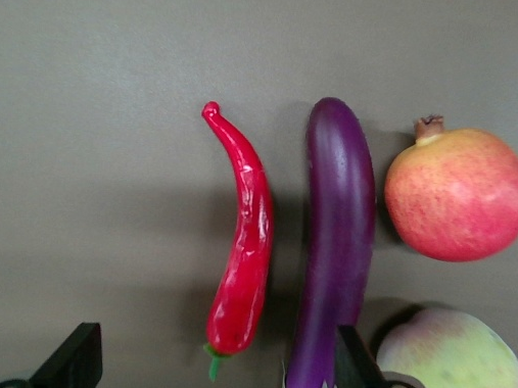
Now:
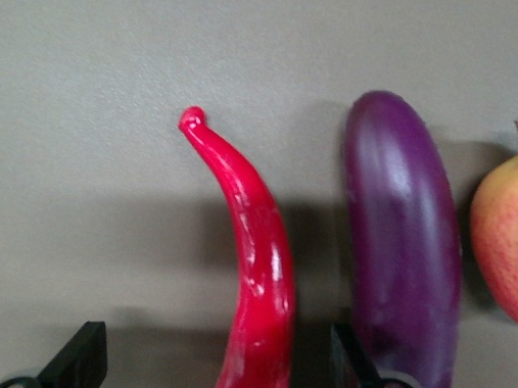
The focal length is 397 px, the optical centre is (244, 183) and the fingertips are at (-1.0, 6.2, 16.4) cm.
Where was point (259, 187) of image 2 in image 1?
[253, 156]
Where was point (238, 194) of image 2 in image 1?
[239, 160]
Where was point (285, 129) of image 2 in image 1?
[271, 118]
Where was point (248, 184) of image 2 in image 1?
[246, 154]
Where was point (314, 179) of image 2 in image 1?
[289, 152]
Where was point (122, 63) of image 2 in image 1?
[164, 70]
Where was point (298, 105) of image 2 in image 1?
[280, 103]
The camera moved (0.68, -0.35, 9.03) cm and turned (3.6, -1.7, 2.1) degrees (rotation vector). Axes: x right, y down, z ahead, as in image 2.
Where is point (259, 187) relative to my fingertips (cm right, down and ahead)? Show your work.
Same point in image 1: (253, 156)
Lens distortion: small
Corrected for the turn = (253, 156) rotated by (-3.6, 1.7, -2.1) degrees = (264, 180)
Disparity in y = 180 − 187 = -7 px, too small to triangulate
Depth by eye ≈ 16.2 cm
Right of the camera = (x − centre x) × depth ÷ focal length = (259 − 244) × 16.2 ÷ 397 = 0.6 cm
Down from the camera = (y − centre y) × depth ÷ focal length = (187 − 183) × 16.2 ÷ 397 = 0.2 cm
Offset = (right, down, depth) − fingertips = (0.6, 0.2, 16.2) − (-1.0, 6.2, 16.4) = (1.6, -6.0, -0.2) cm
Would closing now pinch that exact spot? no
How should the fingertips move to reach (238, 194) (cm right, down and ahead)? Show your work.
Same point in image 1: (239, 160)
Lens distortion: small, but the parallax is too slight for a reliable depth
Depth by eye ≈ 16.0 cm
Right of the camera = (x − centre x) × depth ÷ focal length = (238 − 244) × 16.0 ÷ 397 = -0.2 cm
Down from the camera = (y − centre y) × depth ÷ focal length = (194 − 183) × 16.0 ÷ 397 = 0.4 cm
Offset = (right, down, depth) − fingertips = (-0.2, 0.4, 16.0) − (-1.0, 6.2, 16.4) = (0.8, -5.8, -0.4) cm
Would closing now pinch that exact spot? no
